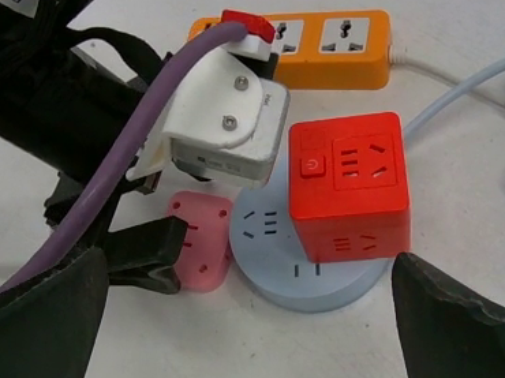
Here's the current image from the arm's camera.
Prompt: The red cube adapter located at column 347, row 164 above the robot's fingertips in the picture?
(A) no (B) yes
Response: (B) yes

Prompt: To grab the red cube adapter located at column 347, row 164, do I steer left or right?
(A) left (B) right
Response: (B) right

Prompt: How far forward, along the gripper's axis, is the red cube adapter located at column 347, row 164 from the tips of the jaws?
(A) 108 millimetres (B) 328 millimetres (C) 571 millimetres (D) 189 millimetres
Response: (A) 108 millimetres

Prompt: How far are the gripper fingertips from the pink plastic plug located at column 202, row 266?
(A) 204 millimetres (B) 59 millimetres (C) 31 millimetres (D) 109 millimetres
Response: (A) 204 millimetres

